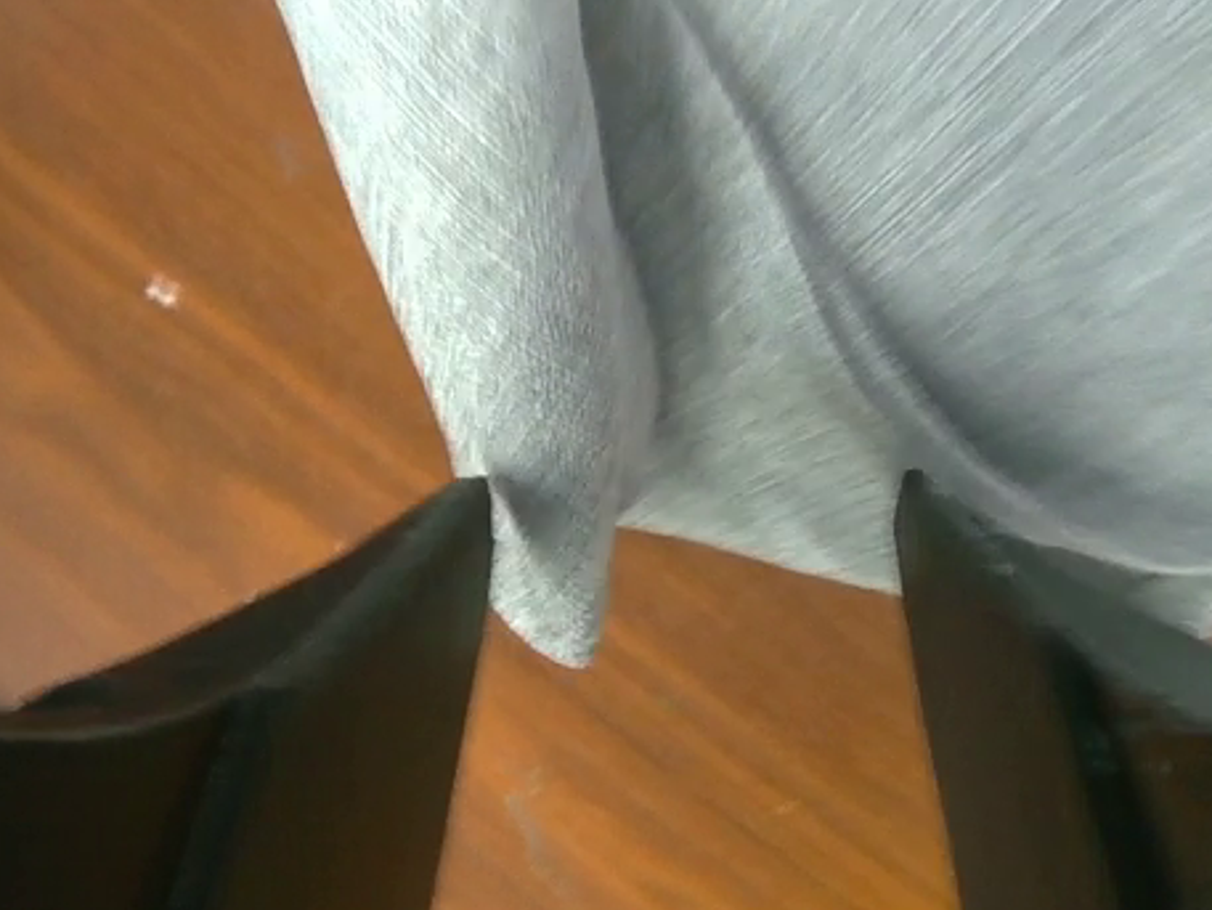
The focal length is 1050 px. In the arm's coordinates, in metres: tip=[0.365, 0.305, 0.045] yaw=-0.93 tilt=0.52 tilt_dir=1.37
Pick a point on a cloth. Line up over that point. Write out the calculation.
Cloth: pixel (1001, 104)
Where the gripper would land: (749, 409)
Error right in the image: about 0.033 m
Error up in the image: about 0.051 m
Image right, in the arm's axes = (cos(yaw), sin(yaw)) = (cos(-0.93), sin(-0.93)) = (0.598, -0.802)
Image up, in the arm's axes = (-sin(yaw), cos(yaw)) = (0.802, 0.598)
Move = error right * image right + error up * image up = 0.033 * (0.598, -0.802) + 0.051 * (0.802, 0.598) = (0.061, 0.004) m
Target = tip + move = (0.365, 0.305) + (0.061, 0.004) = (0.426, 0.309) m
Length of the move = sqrt(0.061^2 + 0.004^2) = 0.061 m
Already lined up (within 0.02 m)? 0.061 >= 0.02, so no
